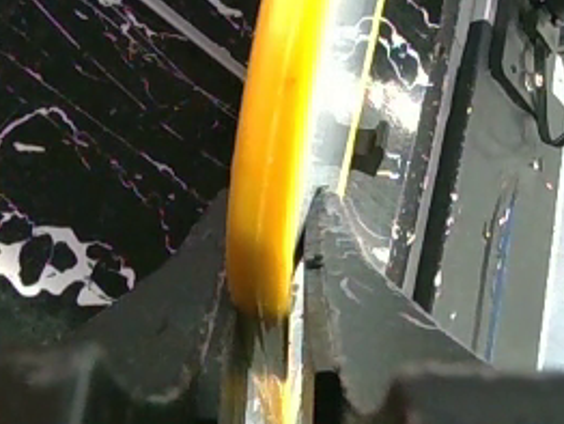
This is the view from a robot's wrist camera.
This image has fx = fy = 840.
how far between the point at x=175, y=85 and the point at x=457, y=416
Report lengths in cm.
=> roughly 29.1 cm
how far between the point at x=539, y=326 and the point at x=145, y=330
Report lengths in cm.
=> roughly 48.2 cm
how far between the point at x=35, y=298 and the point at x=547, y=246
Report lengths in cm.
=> roughly 37.8 cm
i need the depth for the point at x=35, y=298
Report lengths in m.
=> roughly 0.272 m
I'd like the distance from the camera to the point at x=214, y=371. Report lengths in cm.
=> roughly 8.7 cm
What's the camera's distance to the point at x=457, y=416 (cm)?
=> roughly 3.9 cm
